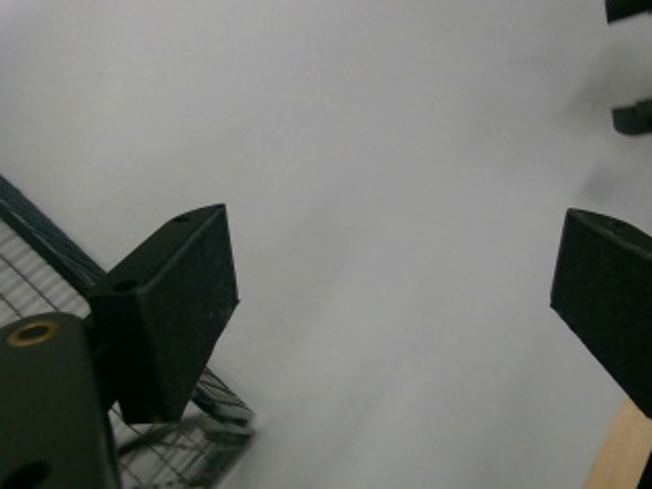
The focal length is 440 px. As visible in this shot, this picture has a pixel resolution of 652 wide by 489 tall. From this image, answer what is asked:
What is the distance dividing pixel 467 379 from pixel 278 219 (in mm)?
135

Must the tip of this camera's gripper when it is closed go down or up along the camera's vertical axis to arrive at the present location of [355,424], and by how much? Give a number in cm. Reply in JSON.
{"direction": "down", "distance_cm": 8.6}

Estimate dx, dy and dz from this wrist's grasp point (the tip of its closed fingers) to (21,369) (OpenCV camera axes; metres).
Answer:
(-0.061, 0.015, -0.047)

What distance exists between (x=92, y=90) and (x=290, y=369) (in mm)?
220

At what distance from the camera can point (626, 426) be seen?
0.682ft

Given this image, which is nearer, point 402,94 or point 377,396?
point 377,396

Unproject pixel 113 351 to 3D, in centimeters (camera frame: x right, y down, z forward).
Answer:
(-3.4, 1.7, 7.4)

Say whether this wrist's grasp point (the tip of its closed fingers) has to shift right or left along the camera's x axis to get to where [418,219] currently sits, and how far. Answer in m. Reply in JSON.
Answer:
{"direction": "right", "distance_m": 0.035}

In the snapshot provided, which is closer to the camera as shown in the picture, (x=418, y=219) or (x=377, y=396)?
(x=377, y=396)

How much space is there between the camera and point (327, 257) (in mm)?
248

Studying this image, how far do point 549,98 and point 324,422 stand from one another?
26.1 cm

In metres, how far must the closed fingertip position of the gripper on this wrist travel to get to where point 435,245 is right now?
0.147

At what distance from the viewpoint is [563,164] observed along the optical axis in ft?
0.906

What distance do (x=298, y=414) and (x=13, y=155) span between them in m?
0.225

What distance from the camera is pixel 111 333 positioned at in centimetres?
7.3

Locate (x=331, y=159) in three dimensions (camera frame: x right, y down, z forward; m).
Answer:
(0.004, -0.052, 0.275)

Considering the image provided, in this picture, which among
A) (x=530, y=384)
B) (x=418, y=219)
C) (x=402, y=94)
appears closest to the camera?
(x=530, y=384)

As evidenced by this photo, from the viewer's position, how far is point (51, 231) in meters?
0.247

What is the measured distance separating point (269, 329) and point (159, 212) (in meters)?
0.094

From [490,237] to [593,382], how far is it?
0.094 m

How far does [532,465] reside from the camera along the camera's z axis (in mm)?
204

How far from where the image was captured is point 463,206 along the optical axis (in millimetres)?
261

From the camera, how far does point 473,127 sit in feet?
0.942

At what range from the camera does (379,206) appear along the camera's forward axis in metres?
0.261

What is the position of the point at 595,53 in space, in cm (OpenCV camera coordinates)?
(20.7, -14.7, 32.0)

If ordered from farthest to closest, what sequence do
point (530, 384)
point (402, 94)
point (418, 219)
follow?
point (402, 94) → point (418, 219) → point (530, 384)

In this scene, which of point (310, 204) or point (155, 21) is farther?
point (155, 21)
